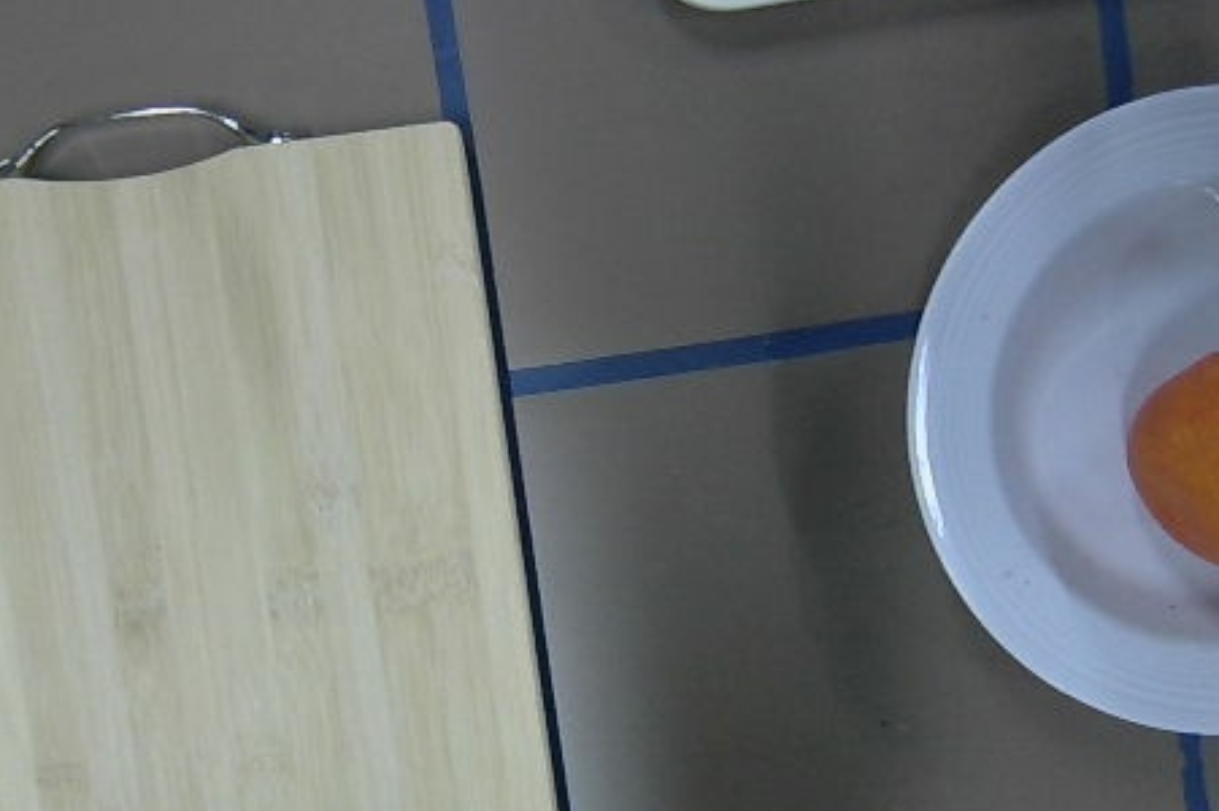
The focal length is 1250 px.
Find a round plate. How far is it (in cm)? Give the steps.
Pixel: (1204, 220)
Edge pixels: (1186, 90), (1186, 731)
Apparent size = 731 - 90 = 641 px
True size ≈ 22.3 cm
Distance = focal length · true size / apparent size = 1250 · 22.3 / 641 = 43.5 cm
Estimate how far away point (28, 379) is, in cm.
45.9
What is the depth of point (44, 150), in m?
0.46
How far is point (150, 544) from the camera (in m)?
0.46
